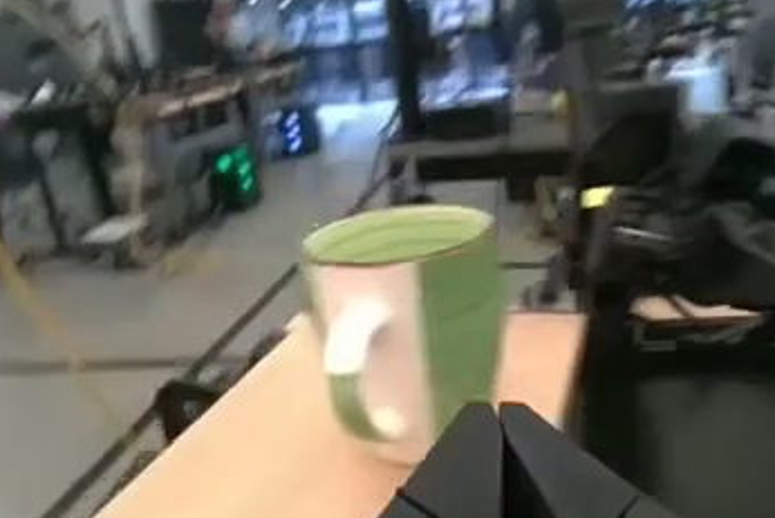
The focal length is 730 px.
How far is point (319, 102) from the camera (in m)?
5.723
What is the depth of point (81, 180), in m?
4.610
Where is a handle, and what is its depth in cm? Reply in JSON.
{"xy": [377, 422], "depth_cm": 32.7}
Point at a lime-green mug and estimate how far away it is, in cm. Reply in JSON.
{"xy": [404, 263], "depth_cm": 30.0}
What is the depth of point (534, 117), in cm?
126.5
